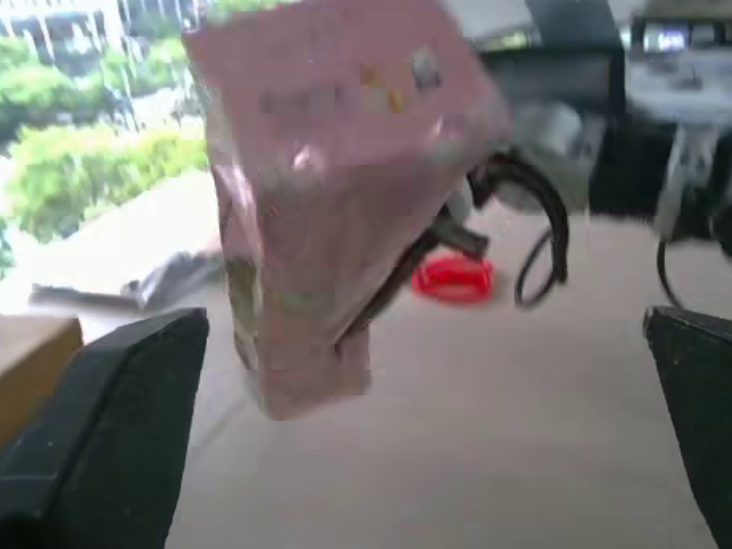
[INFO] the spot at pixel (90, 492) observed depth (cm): 6.1
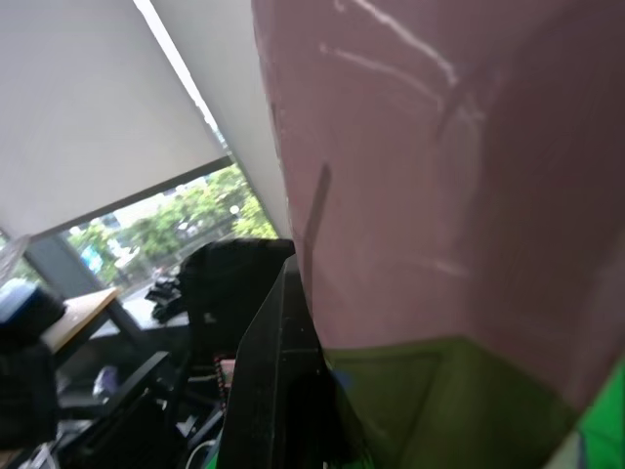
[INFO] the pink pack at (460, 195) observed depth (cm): 5.1
